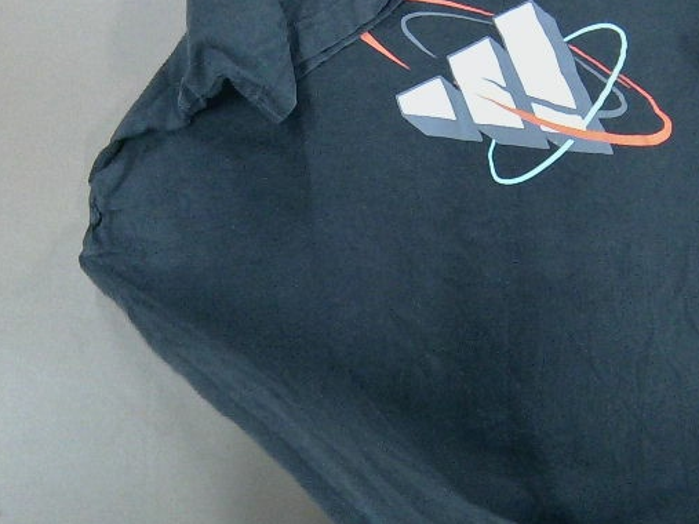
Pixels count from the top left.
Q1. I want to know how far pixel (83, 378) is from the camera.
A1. It's about 310 millimeters away.

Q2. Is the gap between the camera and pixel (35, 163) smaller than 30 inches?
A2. yes

